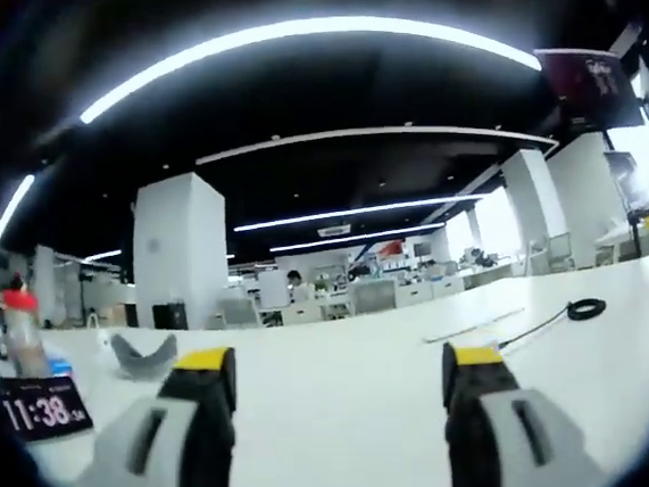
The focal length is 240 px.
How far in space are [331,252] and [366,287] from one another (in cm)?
301.8

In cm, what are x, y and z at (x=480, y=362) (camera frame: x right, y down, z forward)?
(6.1, 4.8, 7.2)

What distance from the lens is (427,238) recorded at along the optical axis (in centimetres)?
533.6

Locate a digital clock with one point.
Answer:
[43,406]

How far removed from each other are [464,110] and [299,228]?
3759 mm

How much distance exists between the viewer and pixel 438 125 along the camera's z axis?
280.5 centimetres

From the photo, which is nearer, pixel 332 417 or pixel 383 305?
pixel 332 417

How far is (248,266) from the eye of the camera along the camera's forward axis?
4966mm

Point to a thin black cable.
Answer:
[534,327]

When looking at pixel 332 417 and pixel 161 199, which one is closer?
pixel 332 417

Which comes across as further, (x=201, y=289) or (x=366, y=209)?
(x=366, y=209)

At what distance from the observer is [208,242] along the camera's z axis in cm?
299.1

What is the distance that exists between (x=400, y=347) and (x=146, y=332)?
3.818ft

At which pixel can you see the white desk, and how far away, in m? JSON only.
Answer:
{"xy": [341, 365], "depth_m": 0.431}

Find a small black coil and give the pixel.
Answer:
(584, 308)

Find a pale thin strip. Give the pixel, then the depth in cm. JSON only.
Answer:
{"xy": [472, 328], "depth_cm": 45.2}

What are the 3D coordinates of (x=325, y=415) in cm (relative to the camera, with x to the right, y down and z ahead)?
(-0.1, 21.1, 23.8)

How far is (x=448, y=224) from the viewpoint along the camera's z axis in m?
5.31

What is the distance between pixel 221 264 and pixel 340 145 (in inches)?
94.25

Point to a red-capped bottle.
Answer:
[21, 329]

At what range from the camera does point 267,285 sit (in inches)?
96.41

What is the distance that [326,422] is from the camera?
0.726ft

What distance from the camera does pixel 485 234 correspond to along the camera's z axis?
5.49m
